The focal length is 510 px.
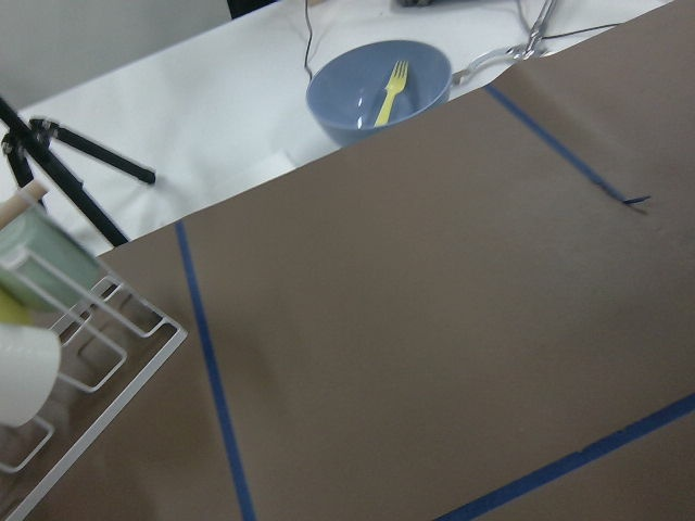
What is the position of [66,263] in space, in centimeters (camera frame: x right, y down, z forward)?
(-23.0, 0.0, 41.3)

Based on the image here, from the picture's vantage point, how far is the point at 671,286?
0.40m

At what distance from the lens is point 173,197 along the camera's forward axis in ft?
2.52

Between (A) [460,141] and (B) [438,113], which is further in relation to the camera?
(B) [438,113]

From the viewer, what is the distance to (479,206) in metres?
0.49

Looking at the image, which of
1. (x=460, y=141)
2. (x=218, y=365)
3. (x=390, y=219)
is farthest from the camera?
(x=460, y=141)

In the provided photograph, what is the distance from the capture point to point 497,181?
0.50m

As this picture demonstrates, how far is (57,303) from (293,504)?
9.77 inches

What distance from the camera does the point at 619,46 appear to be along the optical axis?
0.58m

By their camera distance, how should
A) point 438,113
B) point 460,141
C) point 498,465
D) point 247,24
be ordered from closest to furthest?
point 498,465, point 460,141, point 438,113, point 247,24

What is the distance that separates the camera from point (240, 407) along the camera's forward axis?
0.42 metres

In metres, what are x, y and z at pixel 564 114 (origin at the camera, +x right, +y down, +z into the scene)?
(0.228, -0.157, 0.532)

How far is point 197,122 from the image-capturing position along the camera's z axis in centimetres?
87.7

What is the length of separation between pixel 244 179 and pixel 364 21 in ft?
1.40

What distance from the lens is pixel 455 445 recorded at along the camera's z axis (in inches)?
14.38

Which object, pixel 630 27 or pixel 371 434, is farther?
pixel 630 27

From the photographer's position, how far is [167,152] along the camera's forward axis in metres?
0.84

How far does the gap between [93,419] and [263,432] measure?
6.41 inches

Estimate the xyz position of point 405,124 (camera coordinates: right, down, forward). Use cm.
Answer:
(6.6, -16.0, 58.2)

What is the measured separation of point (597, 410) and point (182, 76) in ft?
3.06

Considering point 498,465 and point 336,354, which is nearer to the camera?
point 498,465

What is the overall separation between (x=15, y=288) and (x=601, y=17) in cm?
86.2

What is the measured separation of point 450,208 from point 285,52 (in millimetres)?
611
